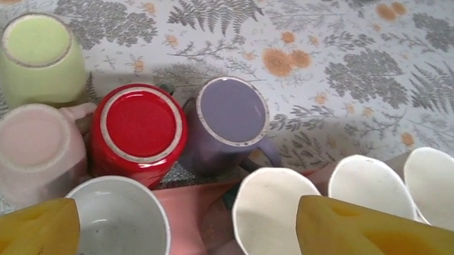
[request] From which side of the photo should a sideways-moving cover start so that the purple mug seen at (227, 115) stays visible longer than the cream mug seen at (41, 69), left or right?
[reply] left
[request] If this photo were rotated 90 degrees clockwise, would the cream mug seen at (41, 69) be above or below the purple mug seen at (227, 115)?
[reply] above
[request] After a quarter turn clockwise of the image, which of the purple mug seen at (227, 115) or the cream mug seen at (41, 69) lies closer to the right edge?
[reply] the cream mug
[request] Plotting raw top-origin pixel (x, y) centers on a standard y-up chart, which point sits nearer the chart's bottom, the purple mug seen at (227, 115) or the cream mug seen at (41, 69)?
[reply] the cream mug
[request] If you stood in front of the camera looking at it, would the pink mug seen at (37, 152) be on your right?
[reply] yes
